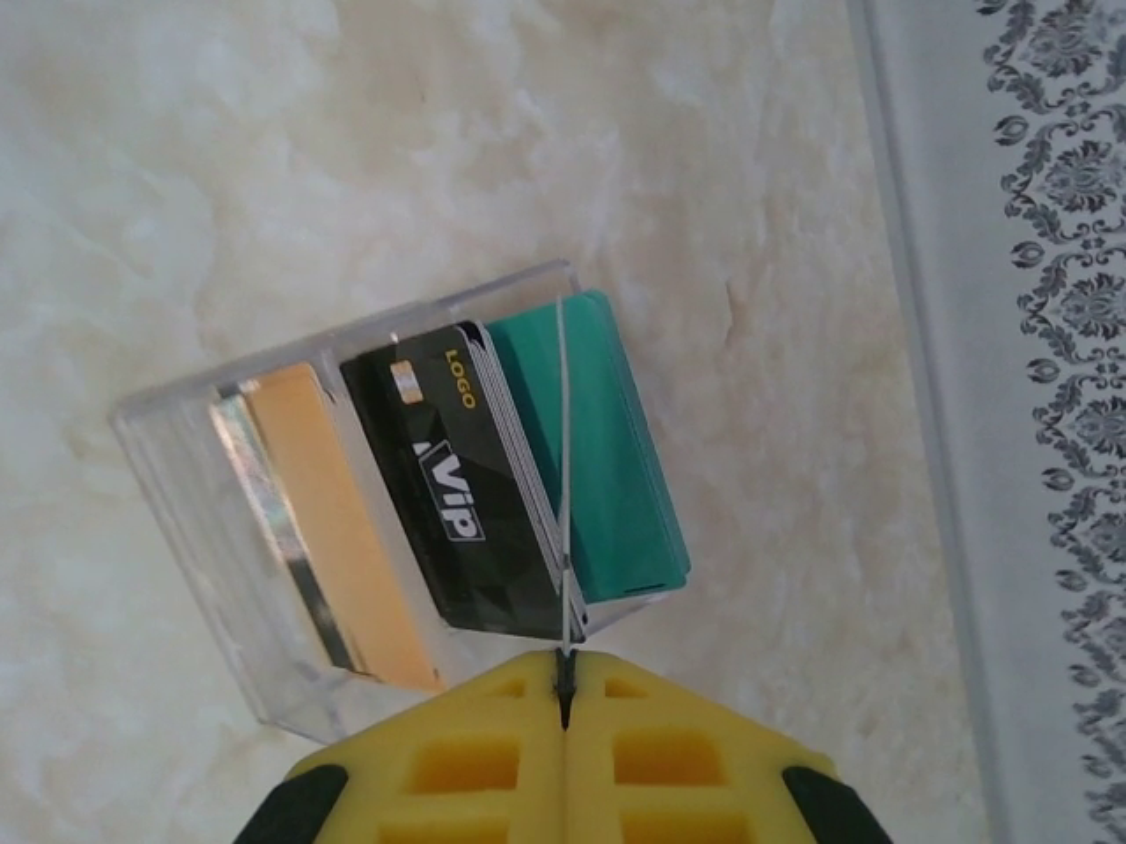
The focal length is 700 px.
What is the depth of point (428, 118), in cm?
22.9
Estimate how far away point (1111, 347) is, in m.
0.320
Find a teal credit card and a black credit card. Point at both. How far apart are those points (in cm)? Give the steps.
Teal credit card: pixel (627, 544), depth ≈ 19.6 cm
Black credit card: pixel (419, 400), depth ≈ 18.3 cm
Difference across the image ≈ 6.9 cm
Depth difference = 19.6 − 18.3 = 1.3 cm
Straight-line distance = √(difference across the image² + depth difference²) = √(6.9² + 1.3²) = 7.0 cm
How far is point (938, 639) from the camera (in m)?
0.384
